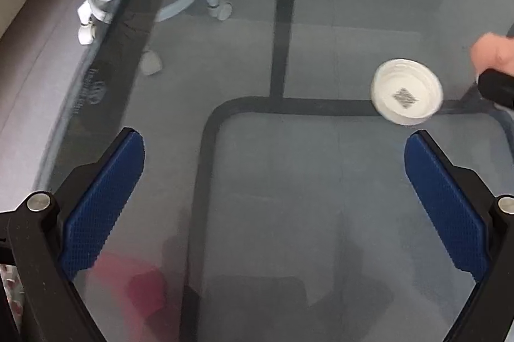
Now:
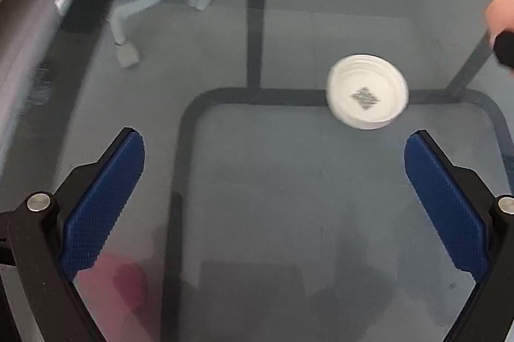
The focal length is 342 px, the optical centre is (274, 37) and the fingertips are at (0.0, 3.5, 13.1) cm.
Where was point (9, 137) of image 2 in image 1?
[60, 135]
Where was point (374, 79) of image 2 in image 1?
[411, 81]
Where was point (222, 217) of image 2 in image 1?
[245, 221]
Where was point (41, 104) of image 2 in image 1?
[94, 104]
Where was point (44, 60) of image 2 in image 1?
[93, 61]
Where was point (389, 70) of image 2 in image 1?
[424, 73]
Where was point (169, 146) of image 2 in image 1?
[191, 153]
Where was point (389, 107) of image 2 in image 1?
[425, 107]
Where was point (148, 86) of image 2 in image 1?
[170, 94]
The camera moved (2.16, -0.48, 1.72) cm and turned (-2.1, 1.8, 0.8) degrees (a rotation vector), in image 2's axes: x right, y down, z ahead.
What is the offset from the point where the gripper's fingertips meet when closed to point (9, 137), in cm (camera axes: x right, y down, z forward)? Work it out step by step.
Same point in image 1: (60, 135)
Lens distortion: too large to triangulate
Depth: about 14.1 cm
Right of the camera: about -14.7 cm
Down from the camera: about 5.5 cm
From the fingertips = (right, down, depth) - fingertips = (-14.7, 5.5, 14.1) - (0.0, 3.5, 13.1) = (-14.7, 2.0, 1.0) cm
Between the fingers? no
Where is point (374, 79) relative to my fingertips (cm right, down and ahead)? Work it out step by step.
Same point in image 1: (411, 81)
Lens distortion: too large to triangulate
Depth: about 16.9 cm
Right of the camera: about 5.1 cm
Down from the camera: about 2.1 cm
From the fingertips = (right, down, depth) - fingertips = (5.1, 2.1, 16.9) - (0.0, 3.5, 13.1) = (5.1, -1.4, 3.8) cm
Between the fingers? no
